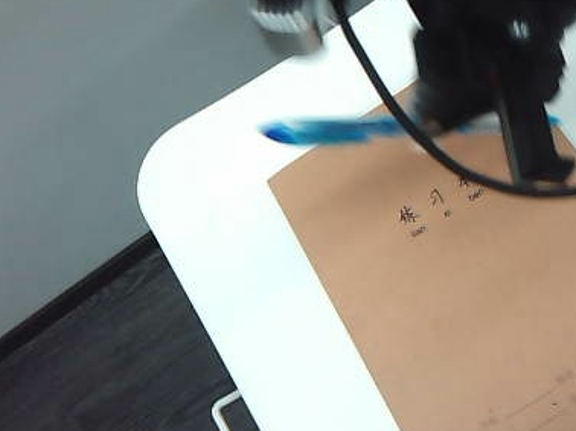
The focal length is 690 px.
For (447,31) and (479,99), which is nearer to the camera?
(447,31)

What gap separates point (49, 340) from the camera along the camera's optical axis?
132.7cm

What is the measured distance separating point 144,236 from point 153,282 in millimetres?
87

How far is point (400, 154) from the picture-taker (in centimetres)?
44.7

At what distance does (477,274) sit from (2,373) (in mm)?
1162

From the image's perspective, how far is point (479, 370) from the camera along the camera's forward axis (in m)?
0.388

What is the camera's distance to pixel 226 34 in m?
0.946

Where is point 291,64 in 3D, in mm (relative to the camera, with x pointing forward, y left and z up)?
(502, -3, 109)

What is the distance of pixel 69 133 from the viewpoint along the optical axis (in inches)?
37.78

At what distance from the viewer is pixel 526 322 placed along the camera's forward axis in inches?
15.17

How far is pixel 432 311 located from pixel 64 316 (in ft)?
3.446

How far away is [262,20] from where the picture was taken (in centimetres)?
27.2

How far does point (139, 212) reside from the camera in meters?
1.191

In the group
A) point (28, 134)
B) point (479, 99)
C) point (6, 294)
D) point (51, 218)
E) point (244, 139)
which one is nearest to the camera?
point (479, 99)

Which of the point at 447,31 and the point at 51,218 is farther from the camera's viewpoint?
the point at 51,218

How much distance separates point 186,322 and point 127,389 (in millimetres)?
152

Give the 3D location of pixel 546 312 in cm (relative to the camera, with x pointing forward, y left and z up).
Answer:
(38.2, -14.7, -5.6)

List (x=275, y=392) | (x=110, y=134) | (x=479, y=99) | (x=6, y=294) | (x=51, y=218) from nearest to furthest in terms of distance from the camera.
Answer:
(x=479, y=99), (x=275, y=392), (x=110, y=134), (x=51, y=218), (x=6, y=294)

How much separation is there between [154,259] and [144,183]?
2.581 feet

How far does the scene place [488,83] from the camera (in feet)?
0.834

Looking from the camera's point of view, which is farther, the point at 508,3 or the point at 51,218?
the point at 51,218

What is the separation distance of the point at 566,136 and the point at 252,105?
0.722ft

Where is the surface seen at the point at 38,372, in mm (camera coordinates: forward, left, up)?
(1315, 444, -283)
